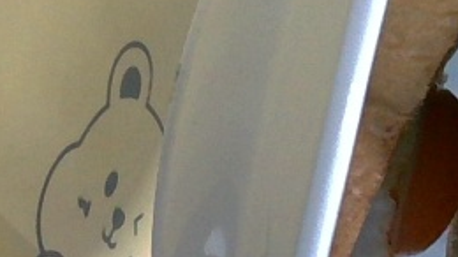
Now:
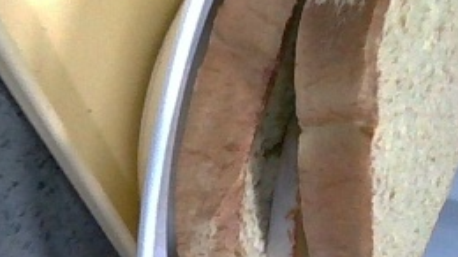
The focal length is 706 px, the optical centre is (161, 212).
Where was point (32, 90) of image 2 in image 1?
out of view
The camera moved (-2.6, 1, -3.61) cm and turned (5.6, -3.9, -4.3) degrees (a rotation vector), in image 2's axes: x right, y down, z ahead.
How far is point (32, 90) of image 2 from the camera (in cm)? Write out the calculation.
Match in image 1: out of view, so can't triangulate
Estimated depth ~ 14.5 cm
